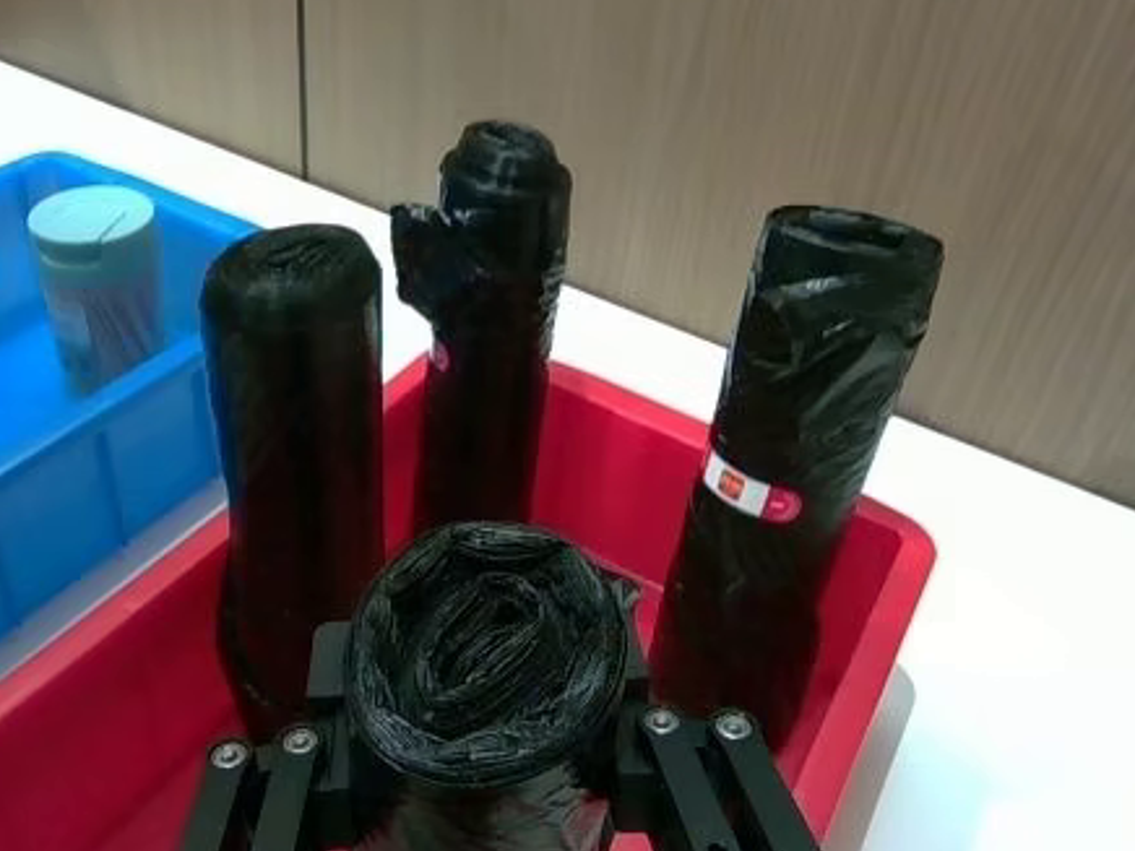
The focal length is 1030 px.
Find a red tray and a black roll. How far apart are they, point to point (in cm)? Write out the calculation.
Red tray: pixel (24, 826), depth ≈ 25.3 cm
Black roll: pixel (290, 297), depth ≈ 22.3 cm
Gap in the image plane ≈ 14.9 cm
Depth gap = 25.3 - 22.3 = 3.0 cm
Distance = √(gap in the image plane² + depth gap²) = √(14.9² + 3.0²) = 15.2 cm
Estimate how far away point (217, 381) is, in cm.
23.7
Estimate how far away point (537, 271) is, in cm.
30.4
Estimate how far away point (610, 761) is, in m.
0.137
